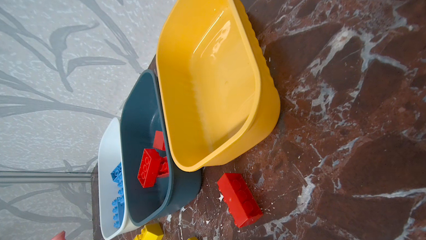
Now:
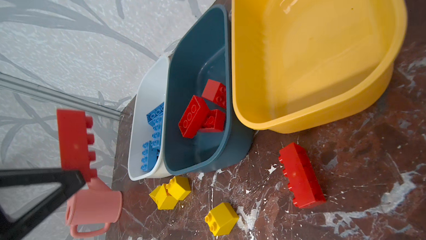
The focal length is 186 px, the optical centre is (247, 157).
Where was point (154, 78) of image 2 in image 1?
[112, 138]
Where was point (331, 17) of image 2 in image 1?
[236, 62]
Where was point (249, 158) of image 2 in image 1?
[203, 191]
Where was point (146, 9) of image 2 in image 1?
[92, 78]
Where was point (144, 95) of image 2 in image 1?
[105, 155]
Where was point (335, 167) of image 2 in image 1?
[263, 183]
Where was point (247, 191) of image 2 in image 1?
[207, 222]
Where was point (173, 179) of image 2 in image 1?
[144, 228]
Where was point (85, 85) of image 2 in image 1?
[48, 158]
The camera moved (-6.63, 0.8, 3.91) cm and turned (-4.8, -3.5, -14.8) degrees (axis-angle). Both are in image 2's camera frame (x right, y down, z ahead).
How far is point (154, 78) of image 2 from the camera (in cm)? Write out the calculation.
In image 1: (112, 138)
Lens distortion: small, but non-square pixels can throw off triangulation
Depth ≈ 46.2 cm
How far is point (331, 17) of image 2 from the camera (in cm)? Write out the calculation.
In image 1: (236, 62)
Lens distortion: small, but non-square pixels can throw off triangulation
Depth ≈ 22.9 cm
